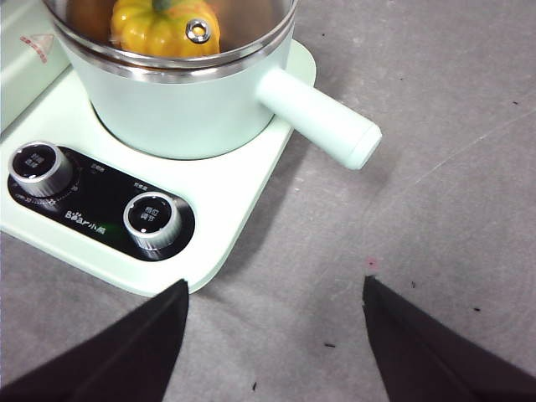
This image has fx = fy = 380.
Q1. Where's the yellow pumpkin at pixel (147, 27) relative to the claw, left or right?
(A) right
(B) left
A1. B

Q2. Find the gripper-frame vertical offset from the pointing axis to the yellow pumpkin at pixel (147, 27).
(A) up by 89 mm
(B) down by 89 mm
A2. A

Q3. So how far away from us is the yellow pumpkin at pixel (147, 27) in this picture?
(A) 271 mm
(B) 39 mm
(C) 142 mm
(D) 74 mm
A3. A

